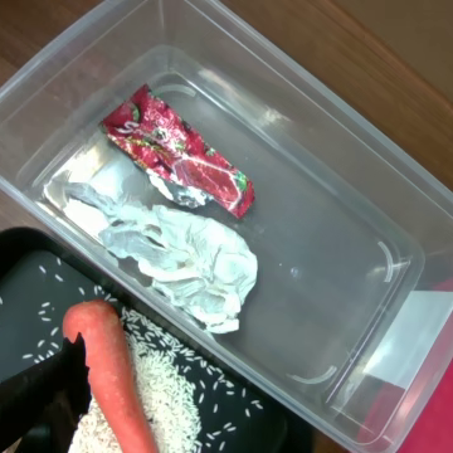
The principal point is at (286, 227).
Q: Provide the 3D position vector of the red wrapper in the camera's frame, axes x right, y down, z forward, in mm.
A: (-117, -84, 344)
Q: Locate the carrot in 3D relative to the camera. Output x, y, z in mm, where the axes are x right, y down, z forward.
A: (-136, 63, 282)
